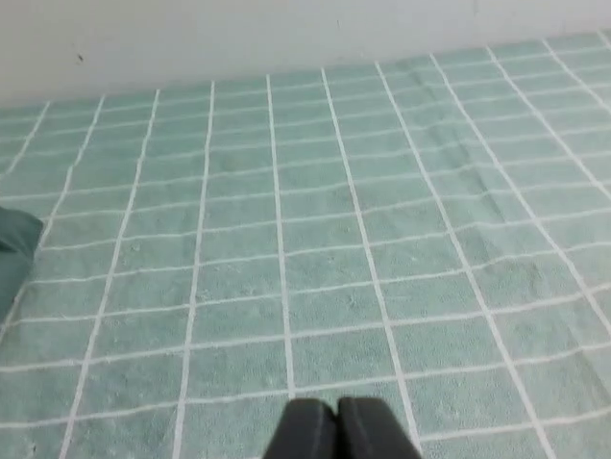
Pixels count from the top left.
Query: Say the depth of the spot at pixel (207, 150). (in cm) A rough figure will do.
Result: 63cm.
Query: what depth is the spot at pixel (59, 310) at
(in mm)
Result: 462mm.
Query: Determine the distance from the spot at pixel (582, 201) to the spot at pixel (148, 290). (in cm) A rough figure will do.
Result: 25cm.
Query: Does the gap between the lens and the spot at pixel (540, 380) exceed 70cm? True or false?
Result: False.
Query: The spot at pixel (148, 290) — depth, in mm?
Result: 471mm.
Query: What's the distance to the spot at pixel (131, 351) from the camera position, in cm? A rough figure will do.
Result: 42cm.
